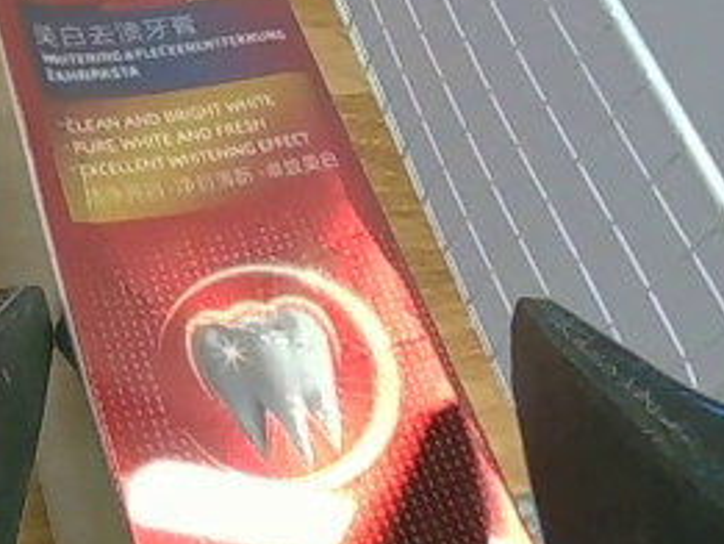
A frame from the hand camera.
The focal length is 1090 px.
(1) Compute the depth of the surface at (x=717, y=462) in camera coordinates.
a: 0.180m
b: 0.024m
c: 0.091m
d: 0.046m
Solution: c
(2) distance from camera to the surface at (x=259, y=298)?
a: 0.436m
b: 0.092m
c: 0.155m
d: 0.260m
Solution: c
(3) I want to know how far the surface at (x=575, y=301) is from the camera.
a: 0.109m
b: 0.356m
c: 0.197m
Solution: c
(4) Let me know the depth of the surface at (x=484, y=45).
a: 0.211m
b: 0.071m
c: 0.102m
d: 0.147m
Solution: a
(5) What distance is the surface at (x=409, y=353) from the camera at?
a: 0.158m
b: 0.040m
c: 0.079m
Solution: a
